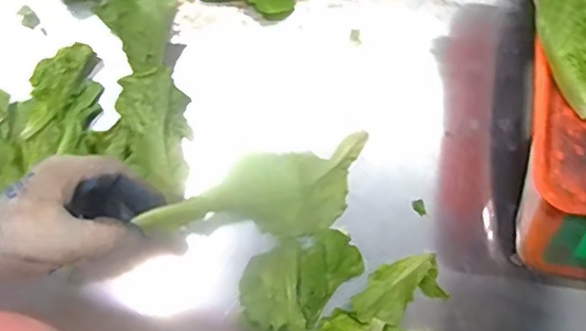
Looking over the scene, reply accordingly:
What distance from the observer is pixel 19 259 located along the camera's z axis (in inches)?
15.37

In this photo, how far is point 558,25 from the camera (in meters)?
0.456

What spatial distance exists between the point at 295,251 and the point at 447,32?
0.266 metres

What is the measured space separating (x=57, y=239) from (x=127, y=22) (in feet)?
0.721

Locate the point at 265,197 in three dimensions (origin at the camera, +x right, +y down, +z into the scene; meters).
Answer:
(-0.022, 0.024, 0.472)

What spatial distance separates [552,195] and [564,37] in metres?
0.119

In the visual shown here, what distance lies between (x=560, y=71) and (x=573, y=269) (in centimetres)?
19.2

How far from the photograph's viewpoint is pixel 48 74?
554mm

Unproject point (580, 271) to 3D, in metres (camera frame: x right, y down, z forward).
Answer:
(0.257, 0.093, 0.555)

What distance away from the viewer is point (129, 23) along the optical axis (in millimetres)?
529

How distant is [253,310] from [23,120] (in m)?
0.276

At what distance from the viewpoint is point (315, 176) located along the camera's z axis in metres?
0.559

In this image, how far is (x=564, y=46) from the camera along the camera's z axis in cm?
45.8

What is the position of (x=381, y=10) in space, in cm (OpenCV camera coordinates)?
(9.0, -15.8, 60.3)

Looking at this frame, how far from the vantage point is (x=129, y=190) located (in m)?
0.446

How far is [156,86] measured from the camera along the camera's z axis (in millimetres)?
531

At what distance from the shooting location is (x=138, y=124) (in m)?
0.537
